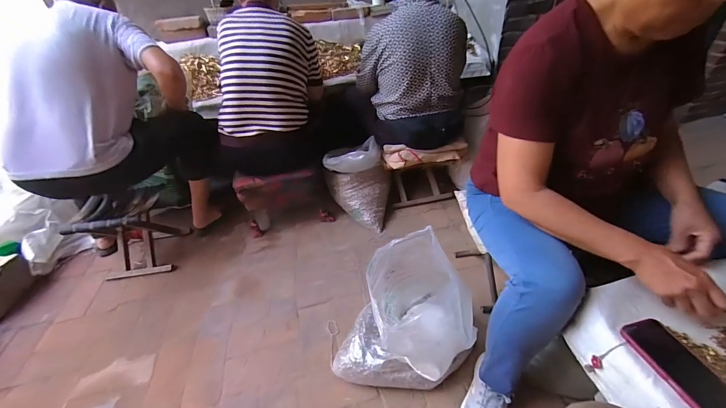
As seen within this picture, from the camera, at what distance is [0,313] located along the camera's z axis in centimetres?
104.4

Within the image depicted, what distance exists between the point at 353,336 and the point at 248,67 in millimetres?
956

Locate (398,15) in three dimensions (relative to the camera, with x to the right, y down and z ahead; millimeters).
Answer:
(116, -619, 1018)

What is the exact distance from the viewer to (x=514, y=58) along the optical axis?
0.573m

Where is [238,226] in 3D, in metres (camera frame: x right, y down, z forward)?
(-0.574, 0.106, 1.427)

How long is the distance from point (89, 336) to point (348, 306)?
0.855 m

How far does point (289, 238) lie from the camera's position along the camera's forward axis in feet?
4.309

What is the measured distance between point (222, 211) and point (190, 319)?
1.821ft

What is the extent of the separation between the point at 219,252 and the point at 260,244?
171mm

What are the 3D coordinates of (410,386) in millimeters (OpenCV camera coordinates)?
(129, 491, 835)

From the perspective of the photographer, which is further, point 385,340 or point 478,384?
point 478,384

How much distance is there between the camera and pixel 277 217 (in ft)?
4.382

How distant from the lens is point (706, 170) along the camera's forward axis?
1.497 meters

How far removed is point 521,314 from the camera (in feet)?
2.026

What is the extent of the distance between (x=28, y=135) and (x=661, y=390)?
1.529 m

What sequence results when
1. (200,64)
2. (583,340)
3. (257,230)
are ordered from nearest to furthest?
(583,340) < (257,230) < (200,64)

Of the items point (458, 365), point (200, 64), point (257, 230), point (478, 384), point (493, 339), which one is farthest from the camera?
point (200, 64)

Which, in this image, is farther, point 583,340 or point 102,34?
point 102,34

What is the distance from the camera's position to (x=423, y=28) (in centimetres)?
100.4

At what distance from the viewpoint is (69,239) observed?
1.314 m

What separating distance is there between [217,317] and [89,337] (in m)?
0.404

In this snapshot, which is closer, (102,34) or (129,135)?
(102,34)

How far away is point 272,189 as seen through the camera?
1.235m
